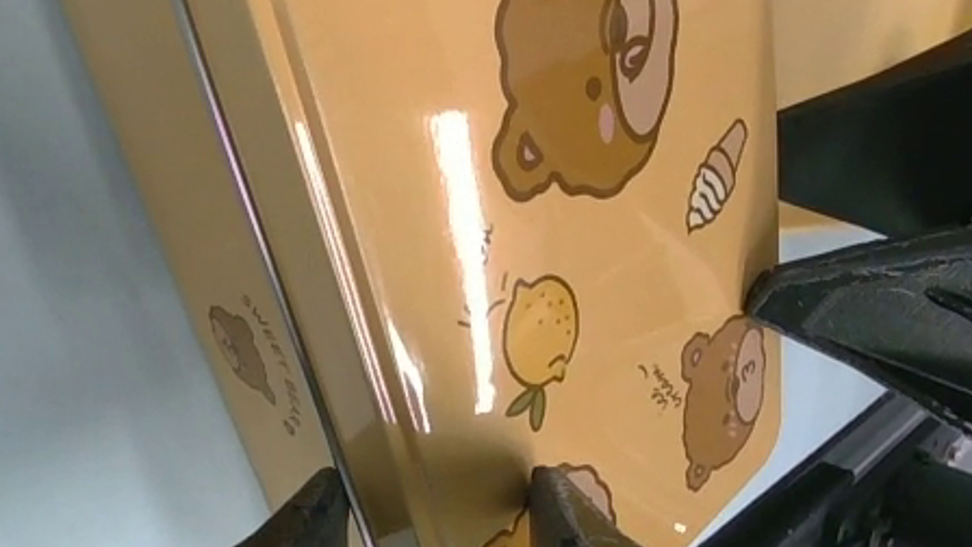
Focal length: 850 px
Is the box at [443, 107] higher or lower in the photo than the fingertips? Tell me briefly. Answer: The box at [443, 107] is higher in the photo.
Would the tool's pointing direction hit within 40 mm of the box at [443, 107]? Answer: No.
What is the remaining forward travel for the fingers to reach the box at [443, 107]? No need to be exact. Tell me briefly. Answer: Roughly 20 mm.
